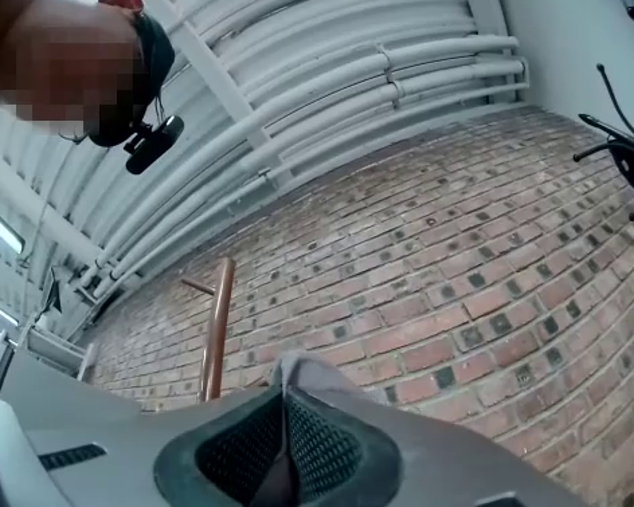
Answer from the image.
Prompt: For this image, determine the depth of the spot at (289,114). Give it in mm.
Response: It's roughly 1185mm from the lens.

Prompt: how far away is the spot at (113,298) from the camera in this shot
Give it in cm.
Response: Approximately 156.0cm.

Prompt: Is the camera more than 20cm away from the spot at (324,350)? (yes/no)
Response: Yes

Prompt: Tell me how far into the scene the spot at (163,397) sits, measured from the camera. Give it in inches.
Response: Around 19.9in.

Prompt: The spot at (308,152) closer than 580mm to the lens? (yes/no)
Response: No

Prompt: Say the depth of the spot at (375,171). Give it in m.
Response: I'd say 0.969m.

